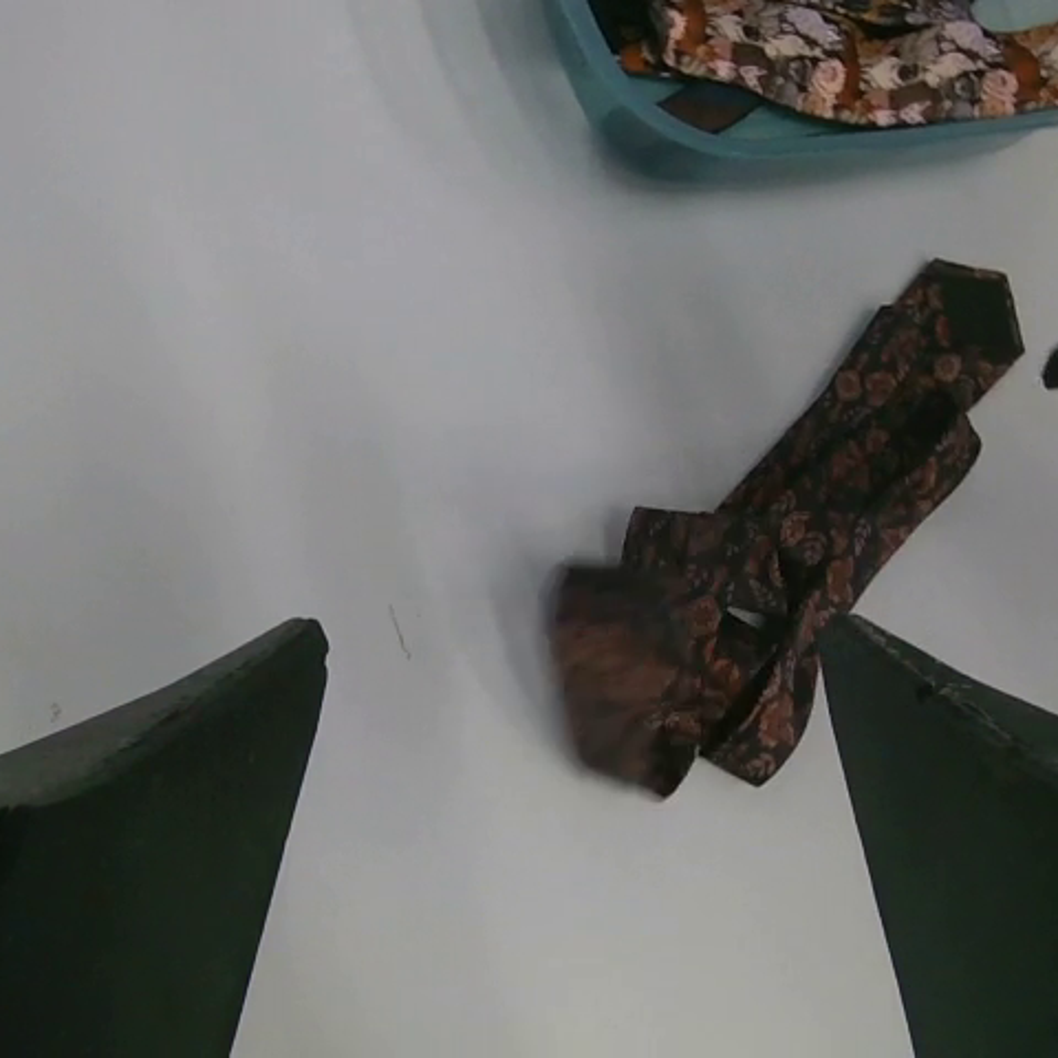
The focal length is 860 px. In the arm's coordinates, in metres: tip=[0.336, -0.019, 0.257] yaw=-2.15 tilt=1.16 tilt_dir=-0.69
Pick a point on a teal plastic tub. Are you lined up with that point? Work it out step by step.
Teal plastic tub: at (644, 133)
Where the gripper would land if lowered straight down: (445, 710)
Offset right in the image: about 0.081 m
Offset up in the image: about 0.272 m
Image right, in the arm's axes = (cos(yaw), sin(yaw)) = (cos(-2.15), sin(-2.15)) = (-0.547, -0.837)
Image up, in the arm's axes = (-sin(yaw), cos(yaw)) = (0.837, -0.547)
Move = offset right * image right + offset up * image up = 0.081 * (-0.547, -0.837) + 0.272 * (0.837, -0.547) = (0.183, -0.217) m
Goal = tip + move = (0.336, -0.019) + (0.183, -0.217) = (0.519, -0.236) m
Distance to move = sqrt(0.183^2 + (-0.217)^2) = 0.284 m
Lined up (within 0.02 m)? 0.284 >= 0.02, so no
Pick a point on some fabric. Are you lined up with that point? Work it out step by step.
Fabric: at (684, 644)
Where the gripper would land if lowered straight down: (445, 710)
Offset right in the image: about 0.105 m
Offset up in the image: about 0.029 m
Image right, in the arm's axes = (cos(yaw), sin(yaw)) = (cos(-2.15), sin(-2.15)) = (-0.547, -0.837)
Image up, in the arm's axes = (-sin(yaw), cos(yaw)) = (0.837, -0.547)
Move = offset right * image right + offset up * image up = 0.105 * (-0.547, -0.837) + 0.029 * (0.837, -0.547) = (-0.033, -0.104) m
Goal = tip + move = (0.336, -0.019) + (-0.033, -0.104) = (0.303, -0.123) m
Distance to move = sqrt((-0.033)^2 + (-0.104)^2) = 0.109 m
Lined up (within 0.02 m)? 0.109 >= 0.02, so no
